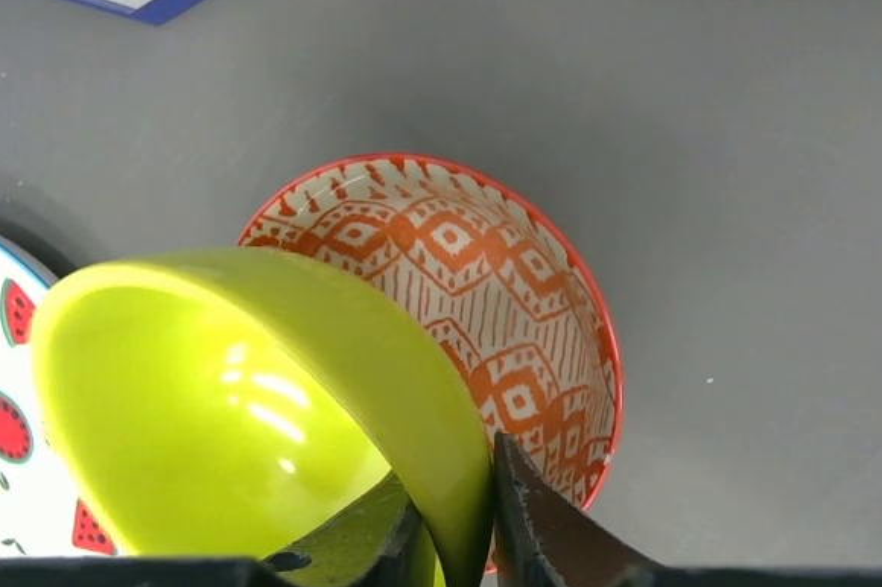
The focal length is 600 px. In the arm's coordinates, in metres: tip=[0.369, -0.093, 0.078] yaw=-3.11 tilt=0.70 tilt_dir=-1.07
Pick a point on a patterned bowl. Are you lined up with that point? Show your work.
Patterned bowl: pixel (463, 253)
Spot straight below the gripper: (533, 381)
Gap right in the image ~ -0.013 m
Gap up in the image ~ 0.045 m
Image right, in the arm's axes = (cos(yaw), sin(yaw)) = (cos(-3.11), sin(-3.11)) = (-1.000, -0.032)
Image up, in the arm's axes = (-sin(yaw), cos(yaw)) = (0.032, -1.000)
Move = gap right * image right + gap up * image up = -0.013 * (-1.000, -0.032) + 0.045 * (0.032, -1.000) = (0.014, -0.045) m
Goal = tip + move = (0.369, -0.093) + (0.014, -0.045) = (0.383, -0.138) m
Distance to move = sqrt(0.014**2 + (-0.045)**2) = 0.047 m
Lined up (within 0.02 m)? 0.047 >= 0.02, so no
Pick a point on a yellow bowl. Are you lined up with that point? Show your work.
Yellow bowl: pixel (230, 391)
Spot straight below the gripper: (533, 381)
Gap right in the image ~ -0.068 m
Gap up in the image ~ 0.009 m
Image right, in the arm's axes = (cos(yaw), sin(yaw)) = (cos(-3.11), sin(-3.11)) = (-1.000, -0.032)
Image up, in the arm's axes = (-sin(yaw), cos(yaw)) = (0.032, -1.000)
Move = gap right * image right + gap up * image up = -0.068 * (-1.000, -0.032) + 0.009 * (0.032, -1.000) = (0.068, -0.007) m
Goal = tip + move = (0.369, -0.093) + (0.068, -0.007) = (0.437, -0.100) m
Distance to move = sqrt(0.068**2 + (-0.007)**2) = 0.068 m
Lined up (within 0.02 m)? 0.068 >= 0.02, so no
